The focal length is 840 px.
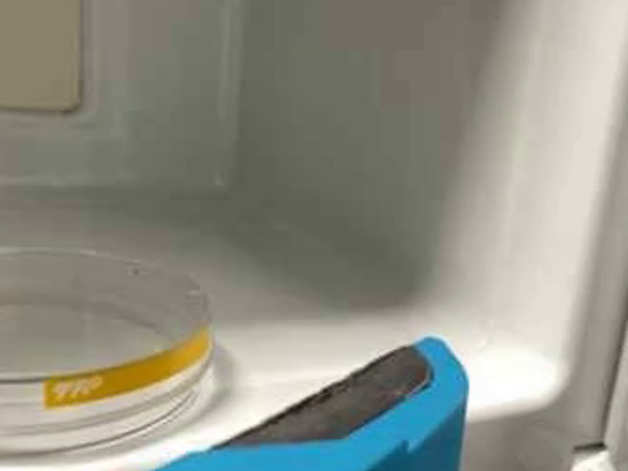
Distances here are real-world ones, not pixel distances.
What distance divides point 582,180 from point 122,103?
0.266 metres

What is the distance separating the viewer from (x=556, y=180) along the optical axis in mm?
246

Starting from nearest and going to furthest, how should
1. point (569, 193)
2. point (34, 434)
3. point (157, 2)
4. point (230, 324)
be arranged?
point (34, 434) < point (569, 193) < point (230, 324) < point (157, 2)

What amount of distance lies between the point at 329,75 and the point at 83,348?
173 millimetres

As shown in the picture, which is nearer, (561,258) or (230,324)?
(561,258)

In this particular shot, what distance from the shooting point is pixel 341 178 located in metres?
0.364

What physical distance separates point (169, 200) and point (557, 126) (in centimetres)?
25.8

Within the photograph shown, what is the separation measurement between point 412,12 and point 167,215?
174 millimetres

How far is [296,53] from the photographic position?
395mm

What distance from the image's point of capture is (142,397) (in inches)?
7.87

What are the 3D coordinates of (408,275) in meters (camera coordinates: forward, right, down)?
(0.317, 0.036, 0.015)

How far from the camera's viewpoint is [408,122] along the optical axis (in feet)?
1.036

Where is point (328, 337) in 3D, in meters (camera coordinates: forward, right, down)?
(0.278, 0.005, 0.034)

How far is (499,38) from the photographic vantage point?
0.882 feet

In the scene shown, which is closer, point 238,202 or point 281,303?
point 281,303

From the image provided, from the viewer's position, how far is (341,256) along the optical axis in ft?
1.194

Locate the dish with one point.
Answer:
[12,393]

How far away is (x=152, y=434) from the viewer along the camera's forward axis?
0.200 meters
